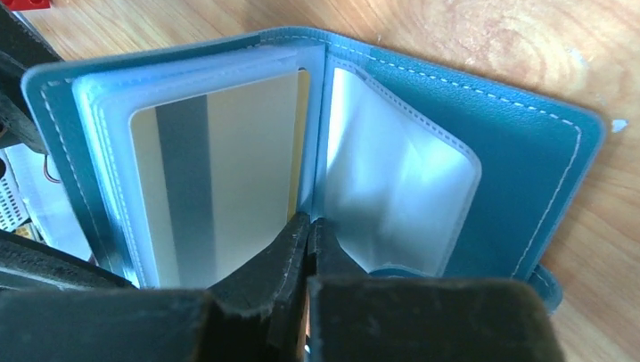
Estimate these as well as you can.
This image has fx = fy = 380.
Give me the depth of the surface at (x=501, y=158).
9.3 cm.
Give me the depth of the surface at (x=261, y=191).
12.8 cm.
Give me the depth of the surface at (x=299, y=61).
11.0 cm.
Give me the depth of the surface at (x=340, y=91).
11.6 cm.
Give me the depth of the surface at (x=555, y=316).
10.2 cm.
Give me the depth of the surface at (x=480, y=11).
8.5 cm.
